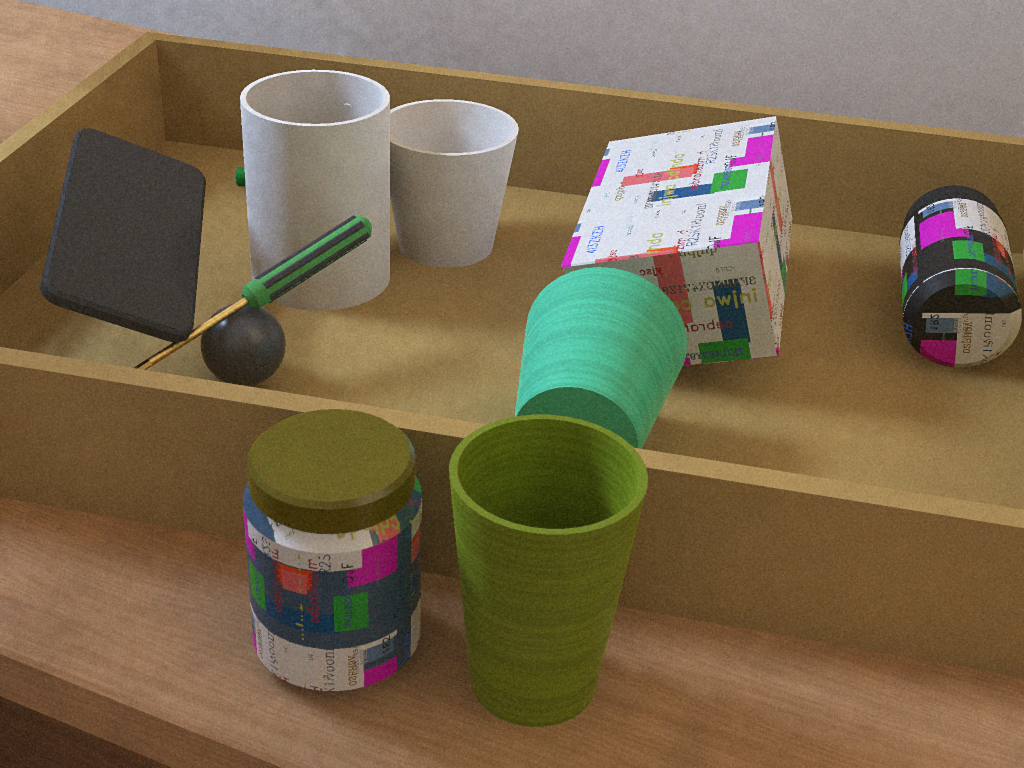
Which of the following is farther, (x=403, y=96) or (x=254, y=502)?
(x=403, y=96)

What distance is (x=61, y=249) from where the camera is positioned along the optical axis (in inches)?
26.55

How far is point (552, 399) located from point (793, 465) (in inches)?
5.62

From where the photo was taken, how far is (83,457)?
61.9 centimetres

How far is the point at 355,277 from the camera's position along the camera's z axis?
2.582ft

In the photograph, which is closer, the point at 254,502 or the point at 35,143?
the point at 254,502

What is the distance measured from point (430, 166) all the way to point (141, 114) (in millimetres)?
249

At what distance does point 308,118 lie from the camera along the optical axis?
31.81 inches

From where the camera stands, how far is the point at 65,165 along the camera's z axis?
2.752ft

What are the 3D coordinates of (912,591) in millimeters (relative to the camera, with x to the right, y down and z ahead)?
(161, 83, 564)

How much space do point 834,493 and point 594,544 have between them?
0.391 ft

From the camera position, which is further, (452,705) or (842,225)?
(842,225)

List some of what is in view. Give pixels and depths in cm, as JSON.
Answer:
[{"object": "cup", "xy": [542, 574], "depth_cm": 48.7}]

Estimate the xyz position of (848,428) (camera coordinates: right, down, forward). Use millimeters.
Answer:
(172, 23, 716)

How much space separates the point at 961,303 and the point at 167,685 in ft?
1.47

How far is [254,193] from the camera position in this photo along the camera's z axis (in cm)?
76.7

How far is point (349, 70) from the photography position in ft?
3.01

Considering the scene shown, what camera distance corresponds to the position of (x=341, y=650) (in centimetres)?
53.2
